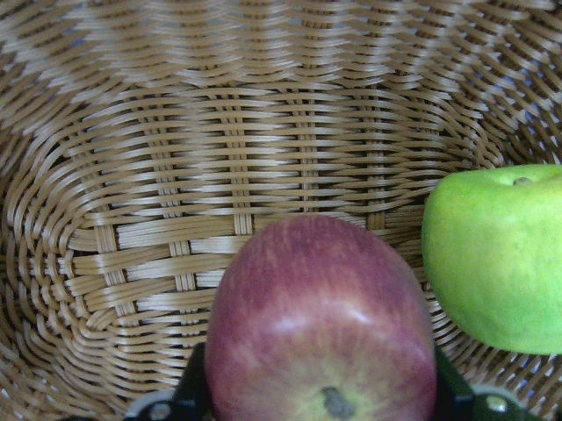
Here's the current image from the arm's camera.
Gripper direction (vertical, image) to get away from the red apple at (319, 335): down.
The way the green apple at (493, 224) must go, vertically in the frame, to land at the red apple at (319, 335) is down.
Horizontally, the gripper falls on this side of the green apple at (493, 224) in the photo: left
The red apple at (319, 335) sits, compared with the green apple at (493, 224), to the left in the photo.
